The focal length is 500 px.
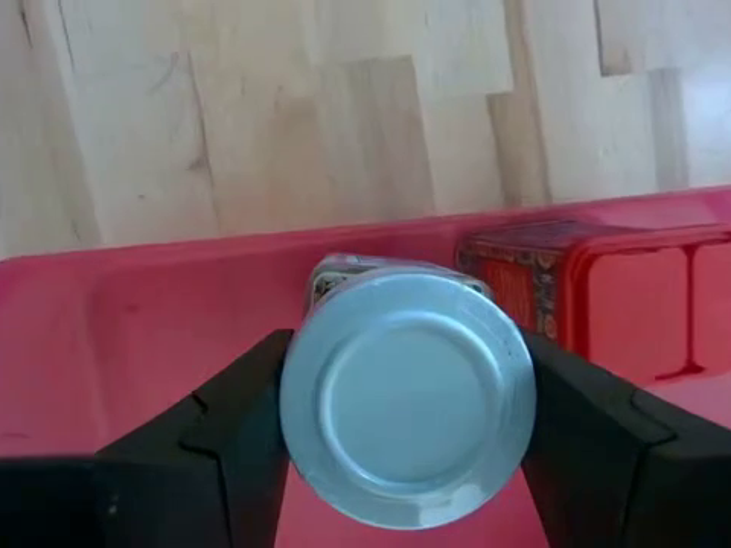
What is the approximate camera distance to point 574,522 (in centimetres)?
7.6

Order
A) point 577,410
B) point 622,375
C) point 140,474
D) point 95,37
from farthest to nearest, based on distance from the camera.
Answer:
point 95,37, point 622,375, point 577,410, point 140,474

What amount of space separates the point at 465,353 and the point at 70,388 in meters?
0.172

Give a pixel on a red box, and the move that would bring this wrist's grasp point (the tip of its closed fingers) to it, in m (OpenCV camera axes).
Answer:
(629, 306), offset (0.067, -0.008, 0.034)

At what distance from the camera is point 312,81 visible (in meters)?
0.197

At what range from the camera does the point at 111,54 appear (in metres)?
0.180

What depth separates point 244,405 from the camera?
2.79 inches

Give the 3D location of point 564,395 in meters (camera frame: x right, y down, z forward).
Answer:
(0.031, 0.019, 0.077)

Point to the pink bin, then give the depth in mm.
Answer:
(60,326), 187 mm

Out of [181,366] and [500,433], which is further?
[181,366]

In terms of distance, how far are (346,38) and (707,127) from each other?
7.09 inches

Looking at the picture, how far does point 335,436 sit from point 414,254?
0.449ft

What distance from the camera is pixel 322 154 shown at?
0.201m

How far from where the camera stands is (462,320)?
85mm

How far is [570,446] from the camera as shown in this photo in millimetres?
76

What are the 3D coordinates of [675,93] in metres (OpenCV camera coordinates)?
(0.147, -0.085, 0.234)

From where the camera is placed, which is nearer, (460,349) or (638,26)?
(460,349)

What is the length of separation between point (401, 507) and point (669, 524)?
0.042 m

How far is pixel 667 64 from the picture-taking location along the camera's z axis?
231 millimetres

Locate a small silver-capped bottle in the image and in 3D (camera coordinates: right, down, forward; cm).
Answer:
(407,395), at (0.7, 2.0, 8.4)
